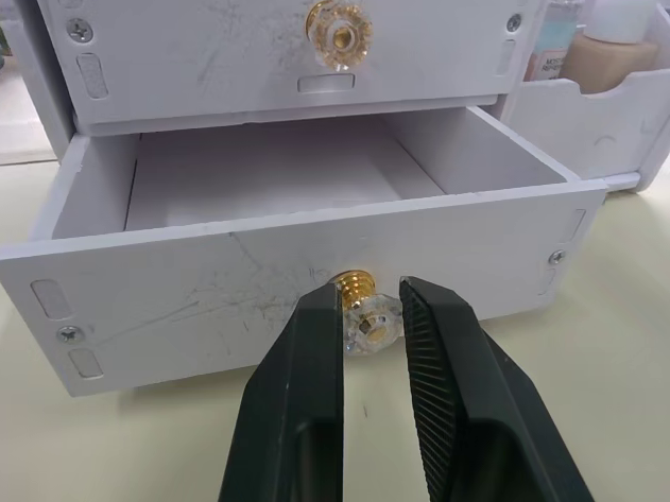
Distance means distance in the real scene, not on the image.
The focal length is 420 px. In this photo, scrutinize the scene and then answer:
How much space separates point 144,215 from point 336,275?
0.091 metres

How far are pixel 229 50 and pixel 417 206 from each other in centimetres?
6.9

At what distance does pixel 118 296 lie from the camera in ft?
0.305

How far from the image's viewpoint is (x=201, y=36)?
0.369 feet

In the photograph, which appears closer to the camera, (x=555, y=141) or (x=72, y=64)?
(x=72, y=64)

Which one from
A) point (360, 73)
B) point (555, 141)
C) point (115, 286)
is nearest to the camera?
point (115, 286)

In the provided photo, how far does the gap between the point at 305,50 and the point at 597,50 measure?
0.151 meters

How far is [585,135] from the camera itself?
0.193 m

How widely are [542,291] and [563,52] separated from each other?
12.1cm

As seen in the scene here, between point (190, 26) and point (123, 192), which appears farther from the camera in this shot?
point (123, 192)

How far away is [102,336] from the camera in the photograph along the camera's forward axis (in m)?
0.098

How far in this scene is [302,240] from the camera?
0.313ft

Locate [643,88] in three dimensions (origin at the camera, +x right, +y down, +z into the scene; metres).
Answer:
(0.138, -0.072, 0.188)

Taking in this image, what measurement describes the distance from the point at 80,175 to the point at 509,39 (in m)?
0.140

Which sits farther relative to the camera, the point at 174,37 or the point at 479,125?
the point at 479,125

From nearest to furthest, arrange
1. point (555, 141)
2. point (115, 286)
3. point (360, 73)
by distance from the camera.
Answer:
point (115, 286) → point (360, 73) → point (555, 141)

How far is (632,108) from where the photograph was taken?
0.192 meters

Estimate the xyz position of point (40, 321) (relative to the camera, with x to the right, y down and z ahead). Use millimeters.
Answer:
(-64, 15, 92)

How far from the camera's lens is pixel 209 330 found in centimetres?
10.6

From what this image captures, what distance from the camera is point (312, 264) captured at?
3.95 inches

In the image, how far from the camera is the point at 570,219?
0.115m

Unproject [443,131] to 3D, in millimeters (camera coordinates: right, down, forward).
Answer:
(46, -51, 179)
